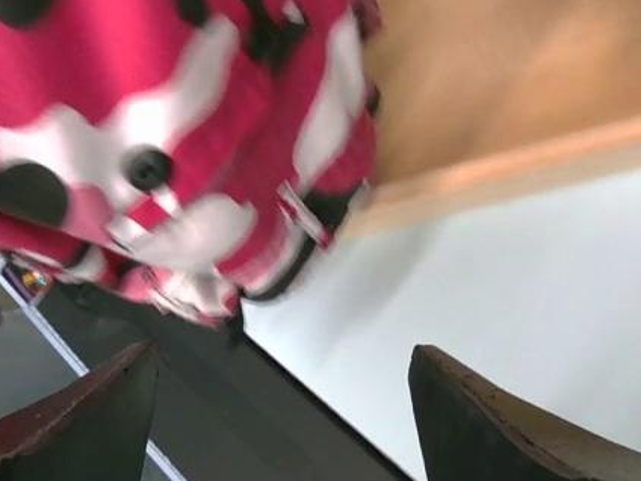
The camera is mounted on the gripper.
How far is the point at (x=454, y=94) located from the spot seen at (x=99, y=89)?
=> About 0.34 meters
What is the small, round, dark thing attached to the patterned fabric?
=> Probably a black button
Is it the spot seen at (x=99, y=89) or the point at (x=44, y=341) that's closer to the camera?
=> The spot seen at (x=99, y=89)
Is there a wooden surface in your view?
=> Yes, there is a light brown wooden surface at the upper right.
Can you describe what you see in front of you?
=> A bunched-up piece of red, white and black fabric lies by the edge of a wooden surface with a white panel below it, and my two gripper fingers show at the bottom.
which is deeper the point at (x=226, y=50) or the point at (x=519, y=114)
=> The point at (x=519, y=114)
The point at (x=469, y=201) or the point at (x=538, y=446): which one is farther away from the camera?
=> The point at (x=469, y=201)
